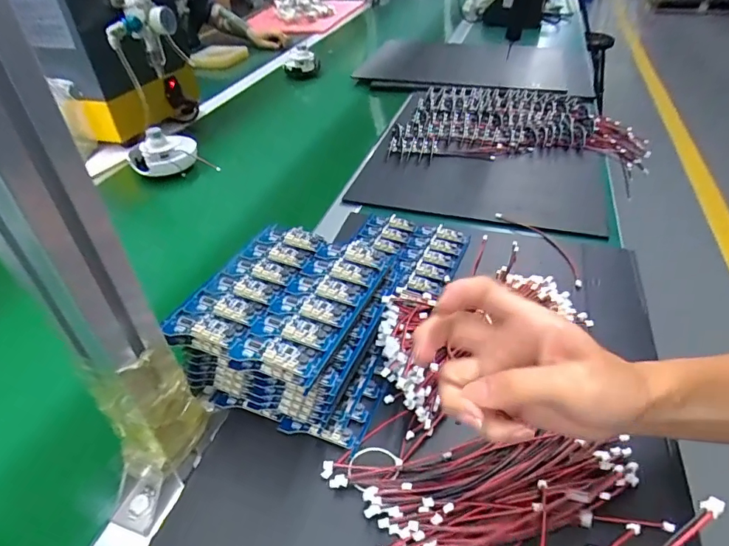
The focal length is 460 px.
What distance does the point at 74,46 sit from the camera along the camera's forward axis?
74.1cm

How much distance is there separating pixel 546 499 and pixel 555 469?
23 mm

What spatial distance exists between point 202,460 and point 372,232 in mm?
340

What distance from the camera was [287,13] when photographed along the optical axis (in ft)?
5.387

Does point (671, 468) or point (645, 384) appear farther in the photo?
point (671, 468)

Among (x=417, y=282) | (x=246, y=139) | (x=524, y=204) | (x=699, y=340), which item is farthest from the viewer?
(x=246, y=139)

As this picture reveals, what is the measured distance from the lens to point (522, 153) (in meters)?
0.791

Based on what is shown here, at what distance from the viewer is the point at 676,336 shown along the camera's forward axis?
3.724 ft

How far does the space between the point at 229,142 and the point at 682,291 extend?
4.177 feet

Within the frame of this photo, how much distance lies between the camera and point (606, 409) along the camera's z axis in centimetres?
24.4

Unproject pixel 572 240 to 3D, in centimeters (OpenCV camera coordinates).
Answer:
(26.5, -4.1, 59.0)

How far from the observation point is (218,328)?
1.177ft

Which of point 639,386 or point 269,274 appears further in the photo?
point 269,274

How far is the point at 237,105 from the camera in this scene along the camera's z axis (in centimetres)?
131.4

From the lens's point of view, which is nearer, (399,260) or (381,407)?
(381,407)

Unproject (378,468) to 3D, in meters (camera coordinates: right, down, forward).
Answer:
(0.011, 0.150, 0.354)

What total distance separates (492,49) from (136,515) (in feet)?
3.859

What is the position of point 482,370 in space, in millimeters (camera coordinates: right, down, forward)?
(72, 59, 282)

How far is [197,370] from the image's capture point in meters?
0.397

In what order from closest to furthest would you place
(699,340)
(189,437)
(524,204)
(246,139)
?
(189,437) → (524,204) → (699,340) → (246,139)

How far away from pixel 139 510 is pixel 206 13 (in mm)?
1487

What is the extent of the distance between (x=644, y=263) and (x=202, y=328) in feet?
3.219

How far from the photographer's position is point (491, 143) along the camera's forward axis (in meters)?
0.806
